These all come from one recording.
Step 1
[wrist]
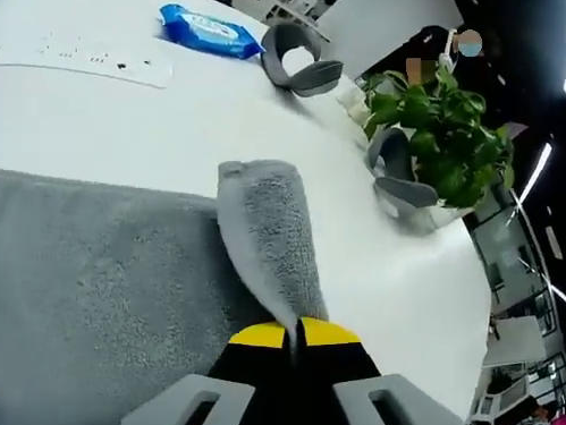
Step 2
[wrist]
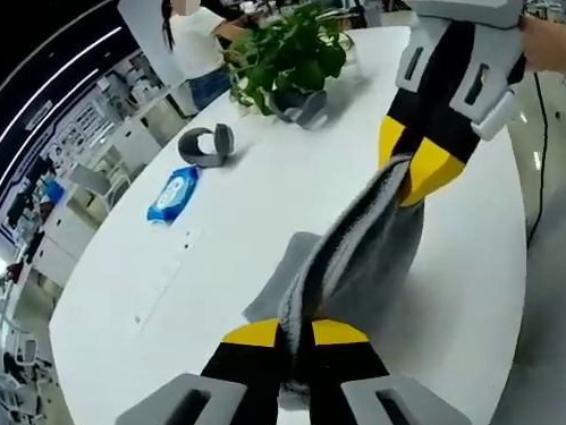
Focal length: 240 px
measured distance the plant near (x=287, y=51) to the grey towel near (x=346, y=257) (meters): 0.58
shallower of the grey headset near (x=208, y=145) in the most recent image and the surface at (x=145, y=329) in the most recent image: surface at (x=145, y=329) in the most recent image
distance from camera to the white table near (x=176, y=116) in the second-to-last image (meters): 0.19
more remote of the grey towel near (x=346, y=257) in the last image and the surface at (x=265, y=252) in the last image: surface at (x=265, y=252) in the last image
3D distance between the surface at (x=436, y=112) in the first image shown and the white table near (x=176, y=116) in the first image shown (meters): 0.42
